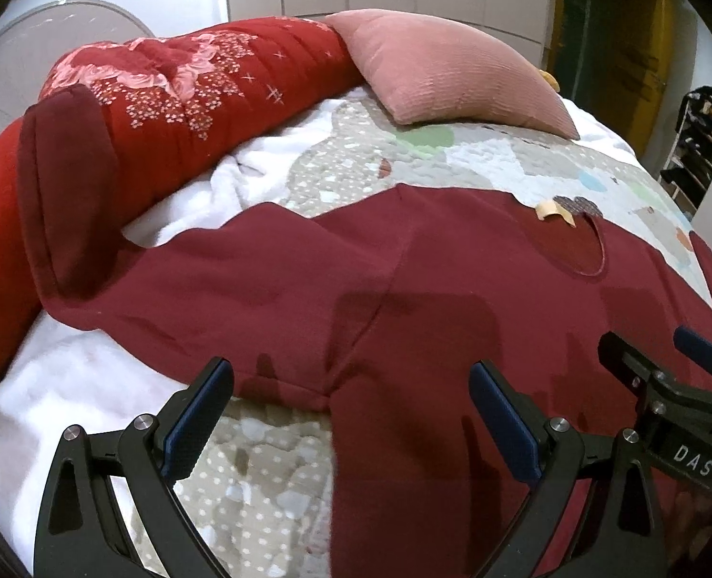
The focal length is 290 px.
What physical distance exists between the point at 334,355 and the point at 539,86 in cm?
53.2

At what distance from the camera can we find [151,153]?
0.204 m

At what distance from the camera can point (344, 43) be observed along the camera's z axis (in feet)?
1.395

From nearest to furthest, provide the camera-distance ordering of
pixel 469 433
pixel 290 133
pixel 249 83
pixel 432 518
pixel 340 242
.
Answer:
1. pixel 432 518
2. pixel 469 433
3. pixel 340 242
4. pixel 249 83
5. pixel 290 133

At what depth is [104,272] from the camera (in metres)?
0.177

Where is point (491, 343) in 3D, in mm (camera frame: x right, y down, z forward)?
(77, 31, 152)

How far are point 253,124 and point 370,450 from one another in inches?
14.34

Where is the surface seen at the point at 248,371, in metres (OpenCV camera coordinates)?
(-0.056, 0.043, 0.140)

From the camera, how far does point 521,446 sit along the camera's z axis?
0.219 feet

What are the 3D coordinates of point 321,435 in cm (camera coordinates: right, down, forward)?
(-1.7, 7.3, 13.2)

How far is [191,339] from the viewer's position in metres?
0.153

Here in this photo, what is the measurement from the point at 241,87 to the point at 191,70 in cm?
7.0

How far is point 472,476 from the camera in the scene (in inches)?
4.28

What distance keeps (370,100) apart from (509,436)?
1.630 ft

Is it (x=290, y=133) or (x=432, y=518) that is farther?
(x=290, y=133)

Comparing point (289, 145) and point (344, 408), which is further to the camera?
point (289, 145)

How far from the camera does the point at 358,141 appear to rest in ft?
1.015

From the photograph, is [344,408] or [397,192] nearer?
[344,408]

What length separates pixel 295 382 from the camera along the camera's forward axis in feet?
0.456

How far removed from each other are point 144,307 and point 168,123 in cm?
18.4

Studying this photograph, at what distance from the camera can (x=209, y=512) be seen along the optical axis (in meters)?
0.099

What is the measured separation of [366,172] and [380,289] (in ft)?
0.526

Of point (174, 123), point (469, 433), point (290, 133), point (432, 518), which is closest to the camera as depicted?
point (432, 518)
